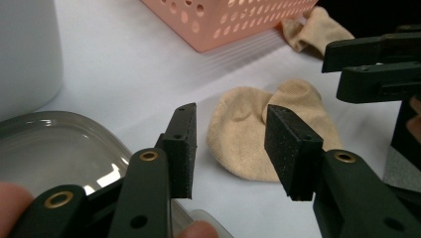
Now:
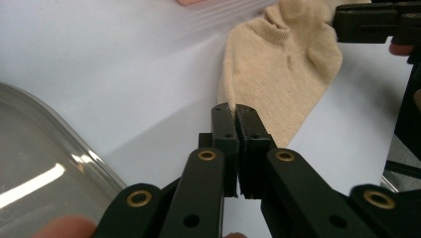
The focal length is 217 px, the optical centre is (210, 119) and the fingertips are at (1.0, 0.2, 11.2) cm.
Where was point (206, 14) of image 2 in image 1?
[218, 58]
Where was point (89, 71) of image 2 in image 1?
[133, 105]
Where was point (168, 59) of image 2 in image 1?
[190, 95]
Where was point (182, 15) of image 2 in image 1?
[198, 60]
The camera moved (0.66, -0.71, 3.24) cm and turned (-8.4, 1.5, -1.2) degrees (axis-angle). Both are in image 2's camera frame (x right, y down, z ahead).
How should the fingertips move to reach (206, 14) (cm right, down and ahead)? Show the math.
In image 1: (218, 58)
Lens distortion: small
Without the rotation = (218, 58) rotated by (8.4, -1.5, 1.2) degrees = (214, 22)
Parallax in x = 214 − 206 = 8 px, too small to triangulate
Estimated depth ≈ 17.0 cm
Right of the camera = (x − centre x) × depth / focal length = (206 − 210) × 17.0 / 217 = -0.3 cm
Down from the camera = (y − centre y) × depth / focal length = (14 − 119) × 17.0 / 217 = -8.2 cm
From the fingertips = (right, down, depth) − fingertips = (-0.3, -8.2, 17.0) − (1.0, 0.2, 11.2) = (-1.3, -8.4, 5.8) cm
If I closed now, would that point be between the fingertips? no
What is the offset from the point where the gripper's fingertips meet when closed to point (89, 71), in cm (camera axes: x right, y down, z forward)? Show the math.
In image 1: (133, 105)
Lens distortion: small
Without the rotation = (133, 105) rotated by (8.4, -1.5, 1.2) degrees = (125, 70)
Parallax in x = 125 − 89 = 36 px
Pixels from centre = 125 − 210 = -85 px
Depth = (focal length × move right − pixels from centre × move ahead) / parallax = (217 × 0.66 − (-85) × 3.24) / 36 = (143.22 − (-275.4)) / 36 = 418.62 / 36 = 11.6 cm
Right of the camera = (x − centre x) × depth / focal length = (89 − 210) × 11.6 / 217 = -6.5 cm
Down from the camera = (y − centre y) × depth / focal length = (71 − 119) × 11.6 / 217 = -2.6 cm
From the fingertips = (right, down, depth) − fingertips = (-6.5, -2.6, 11.6) − (1.0, 0.2, 11.2) = (-7.5, -2.8, 0.4) cm
If I closed now, would that point be between the fingertips? no
